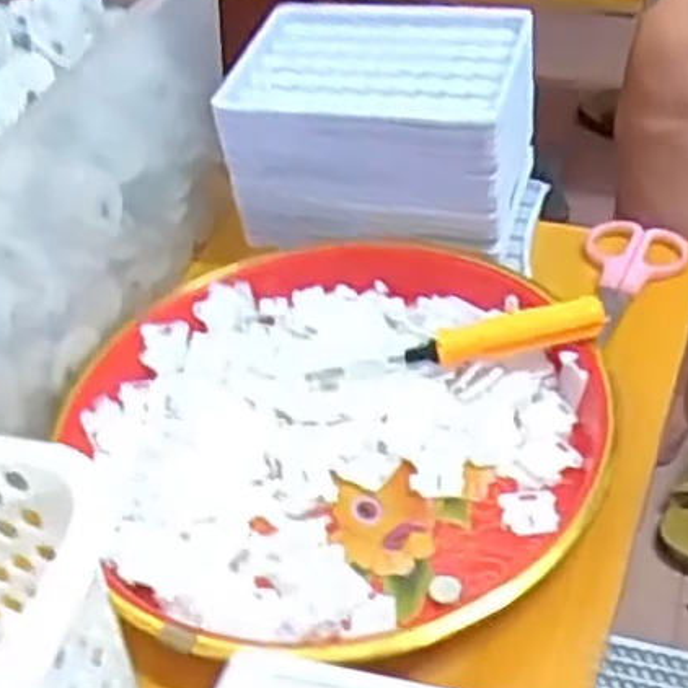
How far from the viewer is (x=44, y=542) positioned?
0.32 m

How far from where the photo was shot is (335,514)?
40.5 centimetres

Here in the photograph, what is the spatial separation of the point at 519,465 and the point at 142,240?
0.20 m

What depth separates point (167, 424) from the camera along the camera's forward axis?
44.9 centimetres

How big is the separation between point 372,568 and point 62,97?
23.2 cm

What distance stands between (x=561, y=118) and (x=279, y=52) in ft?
3.70

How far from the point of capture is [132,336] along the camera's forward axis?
46.5 centimetres

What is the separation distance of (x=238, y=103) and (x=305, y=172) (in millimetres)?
43

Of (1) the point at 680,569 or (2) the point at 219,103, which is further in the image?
(1) the point at 680,569

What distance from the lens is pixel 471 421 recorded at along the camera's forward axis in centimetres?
42.6

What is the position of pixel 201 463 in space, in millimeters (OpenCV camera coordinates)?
(-59, 50, 435)

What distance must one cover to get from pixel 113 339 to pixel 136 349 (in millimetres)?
11

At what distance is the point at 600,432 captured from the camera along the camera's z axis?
0.41 meters

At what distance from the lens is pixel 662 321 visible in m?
0.49

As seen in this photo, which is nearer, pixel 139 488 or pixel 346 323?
pixel 139 488

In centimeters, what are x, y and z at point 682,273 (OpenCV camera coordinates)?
(16.5, -3.5, 49.8)

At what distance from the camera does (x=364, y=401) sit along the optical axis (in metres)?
0.43

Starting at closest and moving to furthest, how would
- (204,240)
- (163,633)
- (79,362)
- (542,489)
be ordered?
(163,633), (542,489), (79,362), (204,240)

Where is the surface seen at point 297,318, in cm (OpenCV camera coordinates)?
(-2.1, -1.1, 48.2)

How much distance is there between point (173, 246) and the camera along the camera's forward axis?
0.52m

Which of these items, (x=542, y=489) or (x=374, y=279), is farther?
(x=374, y=279)

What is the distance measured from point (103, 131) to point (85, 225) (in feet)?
0.15

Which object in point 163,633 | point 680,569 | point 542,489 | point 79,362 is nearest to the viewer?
point 163,633
